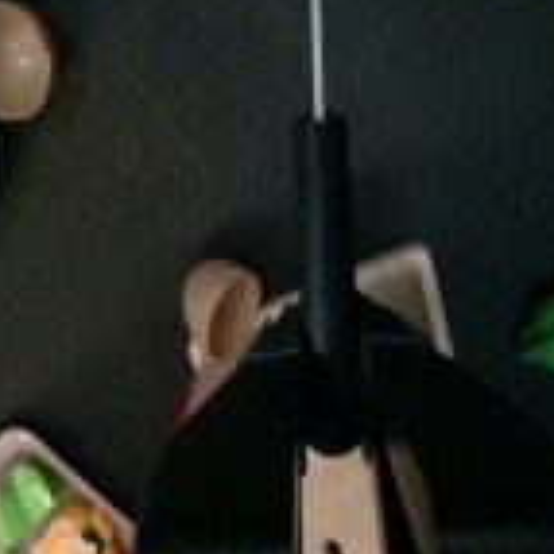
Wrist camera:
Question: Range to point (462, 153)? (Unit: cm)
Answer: Seen from the camera, point (462, 153) lies at a depth of 32.2 cm.

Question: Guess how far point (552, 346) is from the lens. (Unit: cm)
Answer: The z-distance from the camera to point (552, 346) is 33.3 cm.

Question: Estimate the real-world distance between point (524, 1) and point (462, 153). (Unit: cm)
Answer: The real-world distance between point (524, 1) and point (462, 153) is approximately 6.4 cm.

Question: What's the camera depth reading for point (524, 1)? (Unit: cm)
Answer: From the viewpoint of this photo, point (524, 1) is 29.3 cm away.

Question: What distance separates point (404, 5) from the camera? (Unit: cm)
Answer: Measured from the camera, point (404, 5) is 29.8 cm away.

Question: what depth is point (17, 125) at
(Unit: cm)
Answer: The scene depth at point (17, 125) is 33.4 cm.

